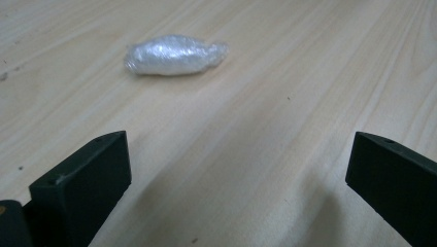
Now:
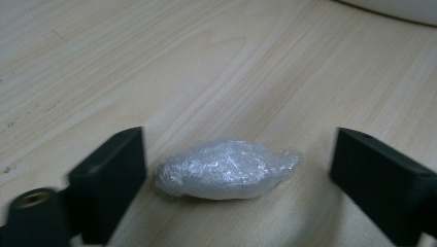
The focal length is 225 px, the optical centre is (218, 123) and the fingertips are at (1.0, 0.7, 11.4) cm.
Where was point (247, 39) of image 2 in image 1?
out of view
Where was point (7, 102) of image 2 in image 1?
[13, 29]
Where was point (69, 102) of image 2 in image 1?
[62, 28]
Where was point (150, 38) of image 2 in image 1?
out of view
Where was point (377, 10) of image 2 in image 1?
out of view
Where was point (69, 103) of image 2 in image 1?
[62, 28]
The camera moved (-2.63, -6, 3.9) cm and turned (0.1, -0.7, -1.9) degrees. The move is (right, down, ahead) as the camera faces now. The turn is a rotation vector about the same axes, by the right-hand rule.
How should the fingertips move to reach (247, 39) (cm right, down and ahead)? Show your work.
In image 1: out of view, so can't triangulate
Depth by eye ≈ 14.2 cm
Right of the camera = (x - centre x) * depth / focal length = (247 - 218) * 14.2 / 225 = 1.8 cm
Down from the camera = (y - centre y) * depth / focal length = (39 - 123) * 14.2 / 225 = -5.3 cm
Offset = (right, down, depth) - fingertips = (1.8, -5.3, 14.2) - (1.0, 0.7, 11.4) = (0.8, -6.0, 2.8) cm
Between the fingers? no
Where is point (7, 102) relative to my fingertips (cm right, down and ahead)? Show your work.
In image 1: (13, 29)
Lens distortion: small
Corrected for the turn = (13, 29) rotated by (-0.1, 0.7, 1.9) degrees = (21, 24)
Parallax in y = 24 - 102 = -78 px
Pixels from centre = 24 - 123 = -99 px
Depth = (focal length * move down - pixels from centre * move ahead) / parallax = (225 * (-6) - (-99) * 3.9) / (-78) = (-1350 - (-386.1)) / (-78) = -963.9 / (-78) = 12.4 cm
Right of the camera ≈ -11.8 cm
Down from the camera ≈ -1.2 cm
Offset = (right, down, depth) - fingertips = (-11.8, -1.2, 12.4) - (1.0, 0.7, 11.4) = (-12.8, -1.9, 1.0) cm
Between the fingers? no
